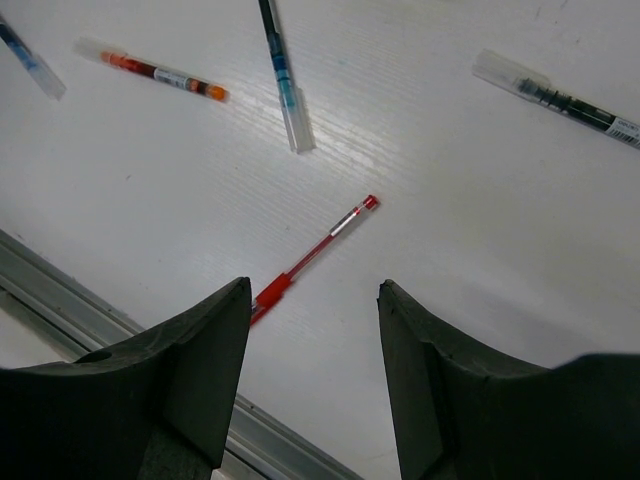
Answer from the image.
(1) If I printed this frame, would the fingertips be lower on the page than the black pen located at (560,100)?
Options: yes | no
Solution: yes
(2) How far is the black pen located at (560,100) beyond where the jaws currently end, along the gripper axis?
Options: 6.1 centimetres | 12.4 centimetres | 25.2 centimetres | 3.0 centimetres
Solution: 12.4 centimetres
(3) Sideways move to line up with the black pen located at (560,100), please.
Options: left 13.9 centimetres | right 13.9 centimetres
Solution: right 13.9 centimetres
